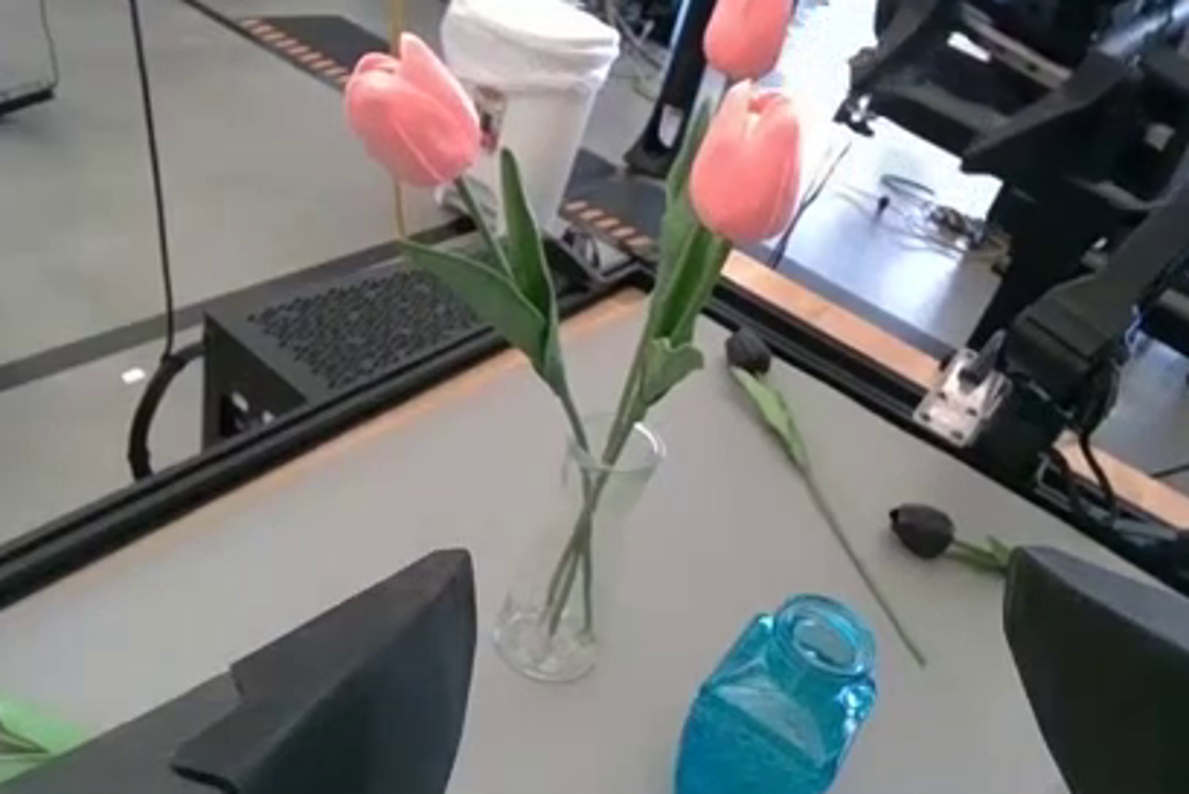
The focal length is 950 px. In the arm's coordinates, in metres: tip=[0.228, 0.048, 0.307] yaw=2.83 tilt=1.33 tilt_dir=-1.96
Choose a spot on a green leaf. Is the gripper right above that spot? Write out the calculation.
Green leaf: pixel (24, 722)
Where the gripper would land: below the picture
Error right in the picture ≈ -0.181 m
Error up in the picture ≈ 0.170 m
Picture right, in the arm's axes = (cos(yaw), sin(yaw)) = (cos(2.83), sin(2.83)) = (-0.952, 0.307)
Picture up, in the arm's axes = (-sin(yaw), cos(yaw)) = (-0.307, -0.952)
Move = error right · picture right + error up · picture up = -0.181 · (-0.952, 0.307) + 0.170 · (-0.307, -0.952) = (0.120, -0.217) m
Target = tip + move = (0.228, 0.048) + (0.120, -0.217) = (0.348, -0.169) m
Distance to move = √(0.120² + (-0.217)²) = 0.248 m
Lined up (within 0.02 m)? 0.248 ≥ 0.02, so no
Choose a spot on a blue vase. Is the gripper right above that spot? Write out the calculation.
Blue vase: pixel (789, 693)
Where the gripper would land: below the picture
Error right in the picture ≈ 0.116 m
Error up in the picture ≈ 0.184 m
Picture right, in the arm's axes = (cos(yaw), sin(yaw)) = (cos(2.83), sin(2.83)) = (-0.952, 0.307)
Picture up, in the arm's axes = (-sin(yaw), cos(yaw)) = (-0.307, -0.952)
Move = error right · picture right + error up · picture up = 0.116 · (-0.952, 0.307) + 0.184 · (-0.307, -0.952) = (-0.167, -0.140) m
Target = tip + move = (0.228, 0.048) + (-0.167, -0.140) = (0.061, -0.092) m
Distance to move = √((-0.167)² + (-0.140)²) = 0.218 m
Lined up (within 0.02 m)? 0.218 ≥ 0.02, so no
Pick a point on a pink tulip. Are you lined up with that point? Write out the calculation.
Pink tulip: pixel (414, 114)
Where the gripper would land: below the picture
Error right in the picture ≈ -0.078 m
Error up in the picture ≈ 0.206 m
Picture right, in the arm's axes = (cos(yaw), sin(yaw)) = (cos(2.83), sin(2.83)) = (-0.952, 0.307)
Picture up, in the arm's axes = (-sin(yaw), cos(yaw)) = (-0.307, -0.952)
Move = error right · picture right + error up · picture up = -0.078 · (-0.952, 0.307) + 0.206 · (-0.307, -0.952) = (0.011, -0.220) m
Target = tip + move = (0.228, 0.048) + (0.011, -0.220) = (0.239, -0.172) m
Distance to move = √(0.011² + (-0.220)²) = 0.220 m
Lined up (within 0.02 m)? 0.220 ≥ 0.02, so no
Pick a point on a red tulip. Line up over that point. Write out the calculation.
Red tulip: pixel (748, 24)
Where the gripper would land: below the picture
Error right in the picture ≈ 0.022 m
Error up in the picture ≈ 0.301 m
Picture right, in the arm's axes = (cos(yaw), sin(yaw)) = (cos(2.83), sin(2.83)) = (-0.952, 0.307)
Picture up, in the arm's axes = (-sin(yaw), cos(yaw)) = (-0.307, -0.952)
Move = error right · picture right + error up · picture up = 0.022 · (-0.952, 0.307) + 0.301 · (-0.307, -0.952) = (-0.113, -0.280) m
Target = tip + move = (0.228, 0.048) + (-0.113, -0.280) = (0.115, -0.232) m
Distance to move = √((-0.113)² + (-0.280)²) = 0.302 m
Lined up before the move (within 0.02 m)? 0.302 ≥ 0.02, so no
